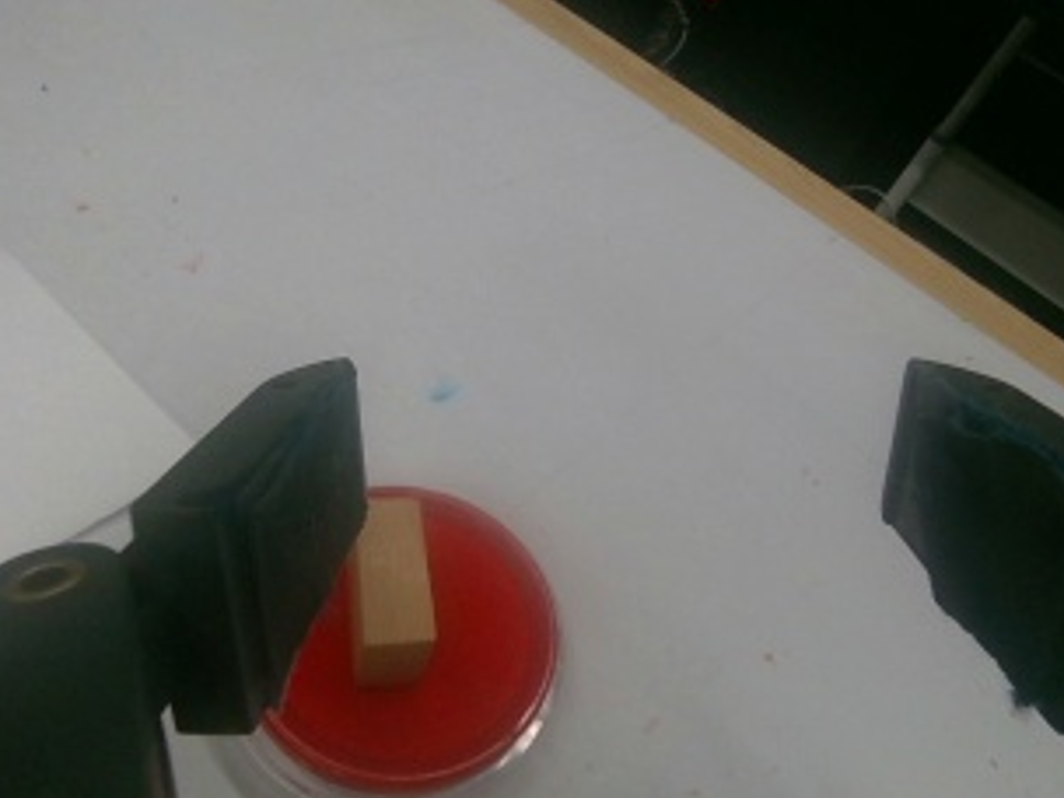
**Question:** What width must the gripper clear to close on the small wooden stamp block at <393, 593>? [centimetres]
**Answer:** My estimate is 1.8 cm.

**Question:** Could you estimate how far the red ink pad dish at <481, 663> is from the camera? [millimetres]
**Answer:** Around 180 mm.

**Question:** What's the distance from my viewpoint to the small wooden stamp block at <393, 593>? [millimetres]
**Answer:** Close to 160 mm.

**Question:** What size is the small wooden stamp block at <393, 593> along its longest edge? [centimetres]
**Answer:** I'd say 4.2 cm.

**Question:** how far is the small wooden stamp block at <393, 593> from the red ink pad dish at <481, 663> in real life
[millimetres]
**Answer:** I'd say 34 mm.

